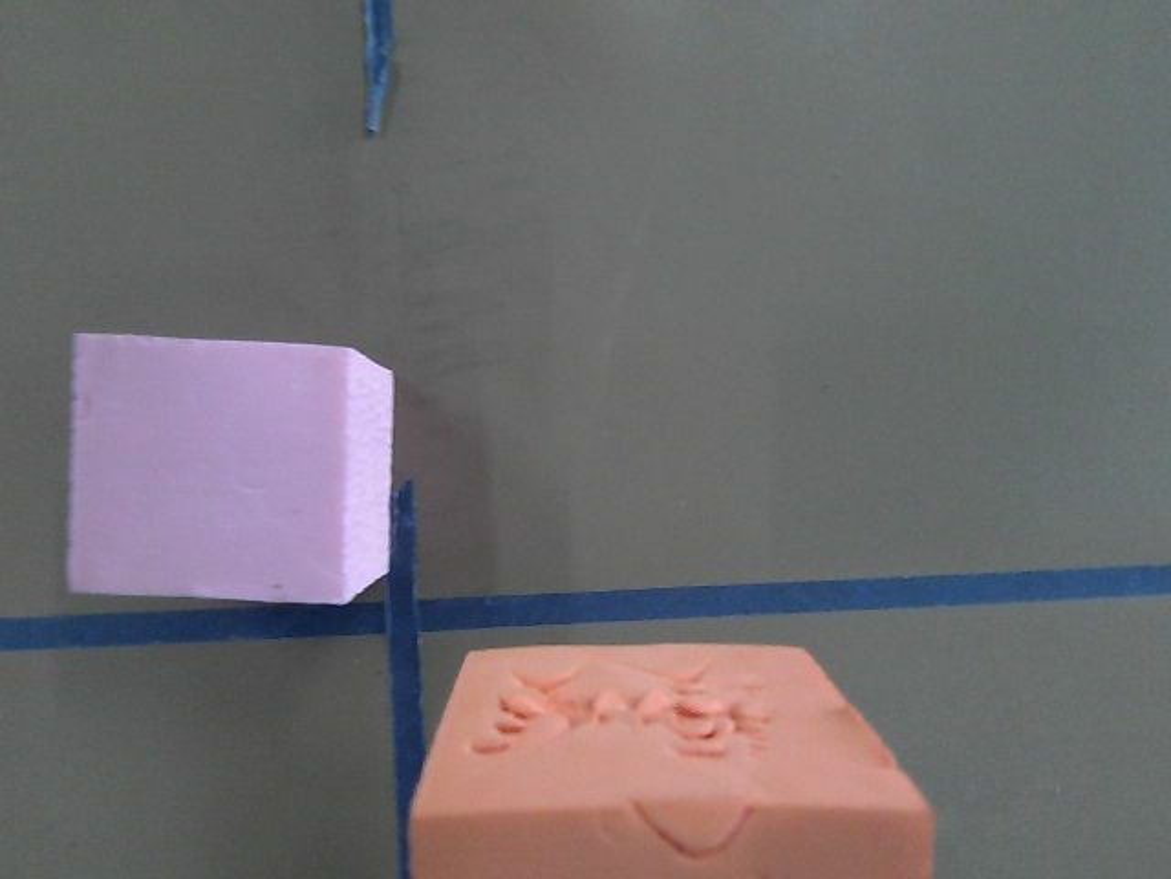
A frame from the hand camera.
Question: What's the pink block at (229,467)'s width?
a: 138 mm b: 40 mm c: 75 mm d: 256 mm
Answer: c

